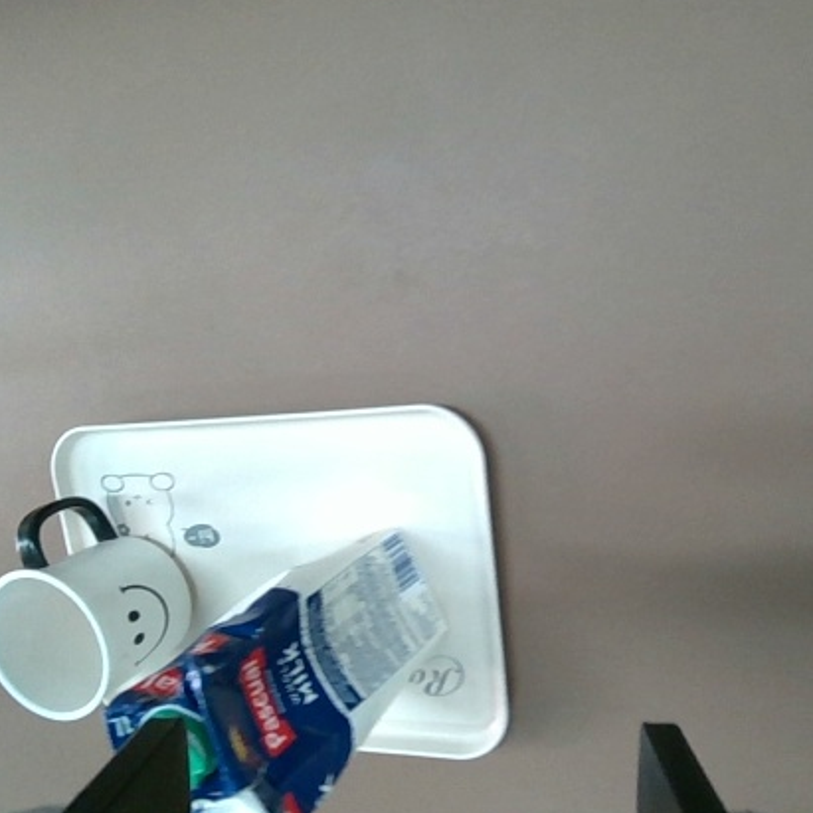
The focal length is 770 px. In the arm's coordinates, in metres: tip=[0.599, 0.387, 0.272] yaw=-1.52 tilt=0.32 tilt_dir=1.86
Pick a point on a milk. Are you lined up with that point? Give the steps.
Milk: pixel (279, 681)
Where the gripper would land: (600, 482)
Error right in the picture ≈ -0.118 m
Error up in the picture ≈ -0.066 m
Picture right, in the arm's axes = (cos(yaw), sin(yaw)) = (cos(-1.52), sin(-1.52)) = (0.051, -0.999)
Picture up, in the arm's axes = (-sin(yaw), cos(yaw)) = (0.999, 0.051)
Move = error right × picture right + error up × picture up = -0.118 × (0.051, -0.999) + (-0.066) × (0.999, 0.051) = (-0.072, 0.115) m
Goal = tip + move = (0.599, 0.387) + (-0.072, 0.115) = (0.527, 0.502) m
Length of the move = √((-0.072)² + 0.115²) = 0.136 m
Lined up (within 0.02 m)? 0.136 ≥ 0.02, so no
